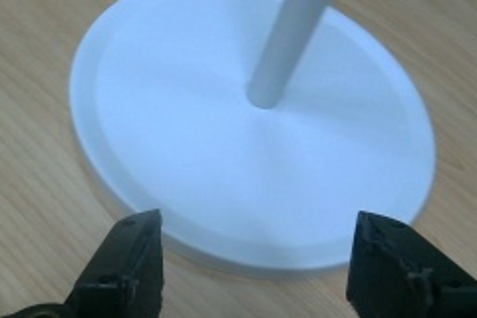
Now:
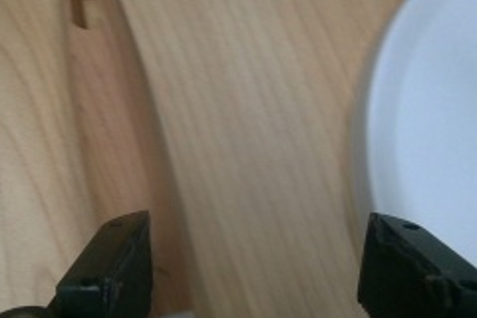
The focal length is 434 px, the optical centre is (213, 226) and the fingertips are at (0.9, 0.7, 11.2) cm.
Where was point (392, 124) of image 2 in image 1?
[95, 119]
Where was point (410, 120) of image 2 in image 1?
[109, 112]
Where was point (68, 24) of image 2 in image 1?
out of view
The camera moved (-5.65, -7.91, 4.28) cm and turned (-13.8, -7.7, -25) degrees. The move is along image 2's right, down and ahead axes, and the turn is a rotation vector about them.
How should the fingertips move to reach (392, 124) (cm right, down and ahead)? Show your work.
Match in image 1: (95, 119)
Lens distortion: small
Without the rotation = (95, 119) rotated by (13.8, 7.7, 25) degrees = (229, -27)
Parallax in x = 229 - 392 = -163 px
Pixels from centre = 229 - 213 = 16 px
Depth = (focal length × move right - pixels from centre × move ahead) / parallax = (434 × (-5.65) - 16 × 4.28) / (-163) = (-2452.1 - 68.48) / (-163) = -2520.58 / (-163) = 15.5 cm
Right of the camera = (x - centre x) × depth / focal length = (392 - 213) × 15.5 / 434 = 6.4 cm
Down from the camera = (y - centre y) × depth / focal length = (124 - 226) × 15.5 / 434 = -3.6 cm
From the fingertips = (right, down, depth) - fingertips = (6.4, -3.6, 15.5) - (0.9, 0.7, 11.2) = (5.5, -4.3, 4.3) cm
Between the fingers? no
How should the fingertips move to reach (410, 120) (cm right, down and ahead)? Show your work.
Match in image 1: (109, 112)
Lens distortion: small
Without the rotation = (109, 112) rotated by (13.8, 7.7, 25) degrees = (246, -29)
Parallax in x = 246 - 410 = -164 px
Pixels from centre = 246 - 213 = 33 px
Depth = (focal length × move right - pixels from centre × move ahead) / parallax = (434 × (-5.65) - 33 × 4.28) / (-164) = (-2452.1 - 141.24) / (-164) = -2593.34 / (-164) = 15.8 cm
Right of the camera = (x - centre x) × depth / focal length = (410 - 213) × 15.8 / 434 = 7.2 cm
Down from the camera = (y - centre y) × depth / focal length = (120 - 226) × 15.8 / 434 = -3.9 cm
From the fingertips = (right, down, depth) - fingertips = (7.2, -3.9, 15.8) - (0.9, 0.7, 11.2) = (6.3, -4.6, 4.6) cm
Between the fingers? no
